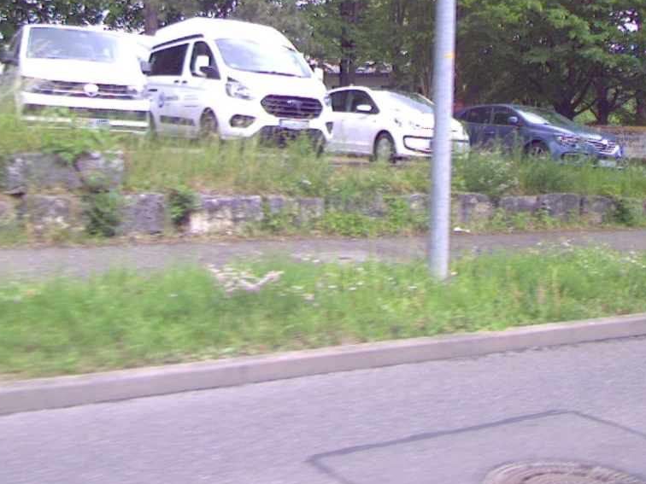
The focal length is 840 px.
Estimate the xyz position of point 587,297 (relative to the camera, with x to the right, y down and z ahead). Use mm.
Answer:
(2345, 459, 7714)

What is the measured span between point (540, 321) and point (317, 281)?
184cm

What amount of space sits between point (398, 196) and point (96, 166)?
4.32 meters

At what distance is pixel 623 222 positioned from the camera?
13.8 meters

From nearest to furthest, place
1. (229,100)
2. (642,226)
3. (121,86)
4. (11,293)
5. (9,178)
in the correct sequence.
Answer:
(11,293)
(9,178)
(121,86)
(229,100)
(642,226)

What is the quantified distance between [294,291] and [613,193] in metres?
9.44

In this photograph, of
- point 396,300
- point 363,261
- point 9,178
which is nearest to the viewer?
point 396,300

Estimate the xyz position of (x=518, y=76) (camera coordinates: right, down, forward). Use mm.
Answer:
(10146, -8289, 43688)

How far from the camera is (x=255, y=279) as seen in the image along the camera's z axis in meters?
6.83

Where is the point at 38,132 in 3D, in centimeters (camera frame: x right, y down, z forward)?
(-356, -131, 1024)

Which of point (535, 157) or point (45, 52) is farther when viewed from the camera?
point (535, 157)

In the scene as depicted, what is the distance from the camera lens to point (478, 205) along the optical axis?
42.4 feet

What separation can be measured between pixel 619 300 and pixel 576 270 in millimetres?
465

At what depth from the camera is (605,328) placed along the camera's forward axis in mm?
7361

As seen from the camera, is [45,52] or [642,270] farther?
[45,52]

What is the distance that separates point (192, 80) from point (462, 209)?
4.67m

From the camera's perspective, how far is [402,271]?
783cm

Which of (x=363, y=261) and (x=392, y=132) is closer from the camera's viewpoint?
(x=363, y=261)

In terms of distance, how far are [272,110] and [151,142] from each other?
219cm

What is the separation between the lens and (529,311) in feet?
24.2

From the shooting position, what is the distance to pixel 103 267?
700 centimetres

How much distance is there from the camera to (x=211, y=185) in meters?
10.9

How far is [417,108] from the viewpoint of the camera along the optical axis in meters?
14.5
